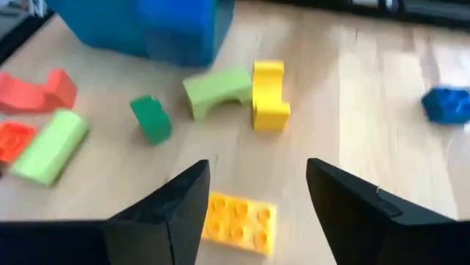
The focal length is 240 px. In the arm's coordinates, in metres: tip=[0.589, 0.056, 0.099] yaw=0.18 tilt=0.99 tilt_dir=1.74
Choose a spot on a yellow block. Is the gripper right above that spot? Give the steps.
Yellow block: pixel (240, 218)
Spot straight below the gripper: (247, 217)
Gap right in the picture ≈ -0.005 m
Gap up in the picture ≈ -0.001 m
Picture right, in the arm's axes = (cos(yaw), sin(yaw)) = (cos(0.18), sin(0.18)) = (0.984, 0.179)
Picture up, in the arm's axes = (-sin(yaw), cos(yaw)) = (-0.179, 0.984)
Move = gap right * picture right + gap up * picture up = -0.005 * (0.984, 0.179) + (-0.001) * (-0.179, 0.984) = (-0.005, -0.002) m
New position = tip + move = (0.589, 0.056) + (-0.005, -0.002) = (0.584, 0.054) m
Length of the move = sqrt((-0.005)^2 + (-0.002)^2) = 0.005 m
Lined up (within 0.02 m)? 0.005 < 0.02, so yes
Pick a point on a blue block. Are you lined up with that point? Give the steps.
Blue block: pixel (446, 100)
Spot straight below the gripper: (247, 217)
Gap right in the picture ≈ 0.192 m
Gap up in the picture ≈ 0.107 m
Picture right, in the arm's axes = (cos(yaw), sin(yaw)) = (cos(0.18), sin(0.18)) = (0.984, 0.179)
Picture up, in the arm's axes = (-sin(yaw), cos(yaw)) = (-0.179, 0.984)
Move = gap right * picture right + gap up * picture up = 0.192 * (0.984, 0.179) + 0.107 * (-0.179, 0.984) = (0.170, 0.140) m
New position = tip + move = (0.589, 0.056) + (0.170, 0.140) = (0.759, 0.196) m
Length of the move = sqrt(0.170^2 + 0.140^2) = 0.220 m
Lined up (within 0.02 m)? 0.220 >= 0.02, so no
